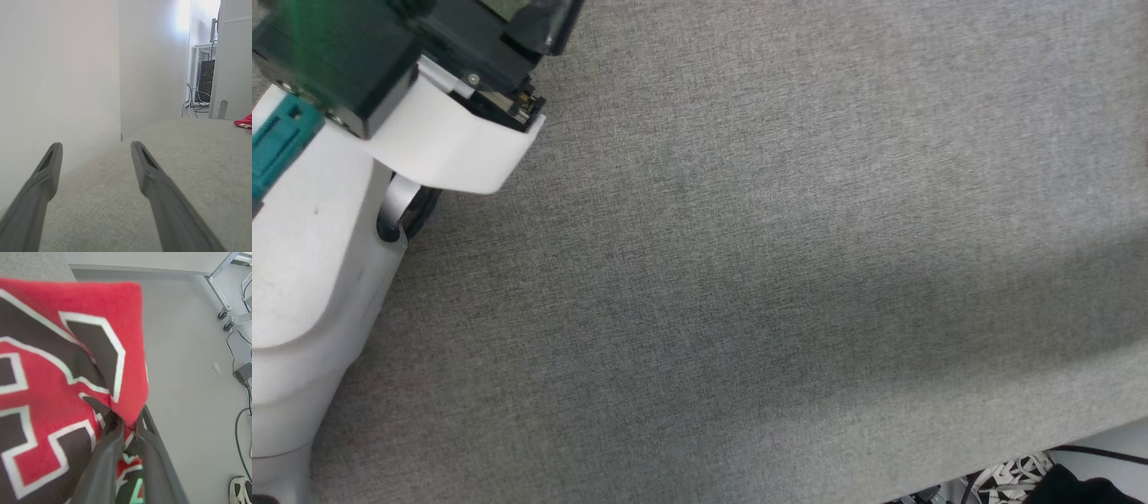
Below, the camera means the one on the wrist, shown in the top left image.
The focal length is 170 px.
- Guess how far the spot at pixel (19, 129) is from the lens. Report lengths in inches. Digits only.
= 11.3
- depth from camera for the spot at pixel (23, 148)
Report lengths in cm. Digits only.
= 29.9
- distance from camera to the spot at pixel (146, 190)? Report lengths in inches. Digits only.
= 3.3
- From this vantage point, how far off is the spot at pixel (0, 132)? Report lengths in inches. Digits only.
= 10.3
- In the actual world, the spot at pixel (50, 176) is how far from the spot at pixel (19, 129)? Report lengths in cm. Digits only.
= 26.4
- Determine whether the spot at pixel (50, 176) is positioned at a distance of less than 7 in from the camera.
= yes
